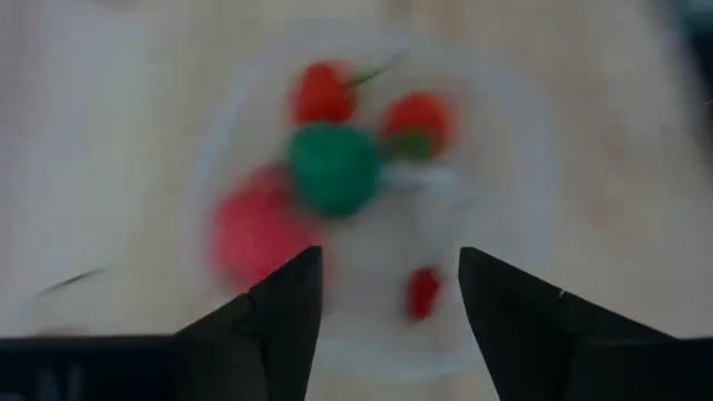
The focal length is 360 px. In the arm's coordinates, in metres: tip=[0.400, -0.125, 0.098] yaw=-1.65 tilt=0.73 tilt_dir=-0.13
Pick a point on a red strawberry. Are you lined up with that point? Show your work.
Red strawberry: at (425, 280)
Spot straight below the gripper: (370, 305)
Error right in the picture ≈ 0.032 m
Error up in the picture ≈ 0.014 m
Picture right, in the arm's axes = (cos(yaw), sin(yaw)) = (cos(-1.65), sin(-1.65)) = (-0.079, -0.997)
Picture up, in the arm's axes = (-sin(yaw), cos(yaw)) = (0.997, -0.079)
Move = error right * picture right + error up * picture up = 0.032 * (-0.079, -0.997) + 0.014 * (0.997, -0.079) = (0.011, -0.033) m
Goal = tip + move = (0.400, -0.125) + (0.011, -0.033) = (0.411, -0.158) m
Length of the move = sqrt(0.011^2 + (-0.033)^2) = 0.035 m
Lined up (within 0.02 m)? 0.035 >= 0.02, so no
